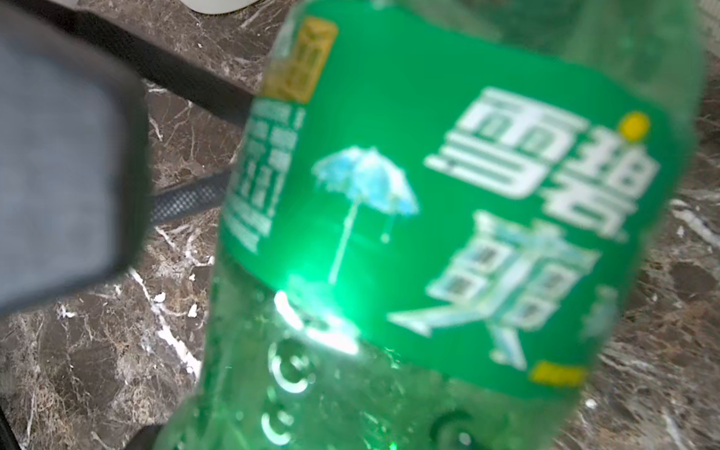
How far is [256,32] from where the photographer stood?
367mm

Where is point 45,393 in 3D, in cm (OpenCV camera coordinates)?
(-28.5, 14.3, 35.0)

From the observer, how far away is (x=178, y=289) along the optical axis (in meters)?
0.324

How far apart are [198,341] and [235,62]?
0.231 m

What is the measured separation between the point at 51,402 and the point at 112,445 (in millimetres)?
89

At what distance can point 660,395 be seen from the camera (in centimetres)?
21.1

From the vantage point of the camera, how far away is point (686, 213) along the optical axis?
8.86 inches

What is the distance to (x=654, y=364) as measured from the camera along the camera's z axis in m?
0.214

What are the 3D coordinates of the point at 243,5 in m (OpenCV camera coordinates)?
(-0.111, -0.195, 0.376)

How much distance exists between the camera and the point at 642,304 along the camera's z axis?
0.221 metres

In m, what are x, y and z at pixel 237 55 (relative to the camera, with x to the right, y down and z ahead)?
(-0.114, -0.146, 0.368)

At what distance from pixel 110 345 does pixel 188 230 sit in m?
0.115

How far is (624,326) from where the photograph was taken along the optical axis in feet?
0.726

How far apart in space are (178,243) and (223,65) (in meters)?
0.160

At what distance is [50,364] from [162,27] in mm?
337

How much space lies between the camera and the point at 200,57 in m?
0.388

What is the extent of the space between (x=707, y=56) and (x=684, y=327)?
130 mm

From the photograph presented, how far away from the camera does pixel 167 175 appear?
0.361m
